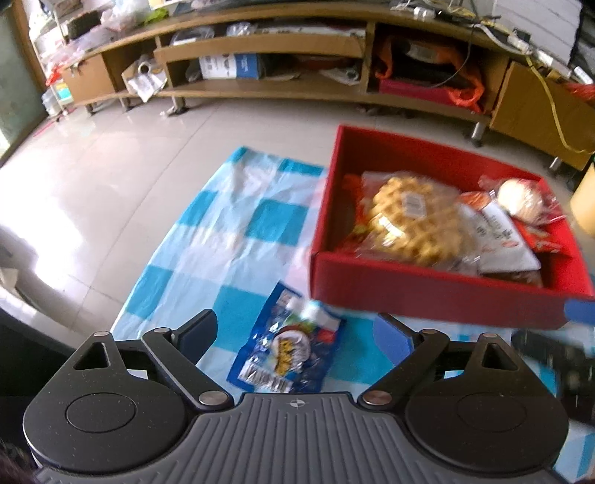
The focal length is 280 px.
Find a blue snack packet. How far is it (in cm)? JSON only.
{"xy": [290, 350], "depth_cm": 19.9}
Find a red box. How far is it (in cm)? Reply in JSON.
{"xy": [428, 298], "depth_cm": 19.1}
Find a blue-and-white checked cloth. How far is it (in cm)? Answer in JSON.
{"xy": [231, 231], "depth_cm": 28.2}
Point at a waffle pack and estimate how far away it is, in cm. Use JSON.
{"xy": [413, 220], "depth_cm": 19.5}
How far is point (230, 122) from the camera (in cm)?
87.5
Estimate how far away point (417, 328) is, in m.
0.219
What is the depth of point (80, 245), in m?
0.650
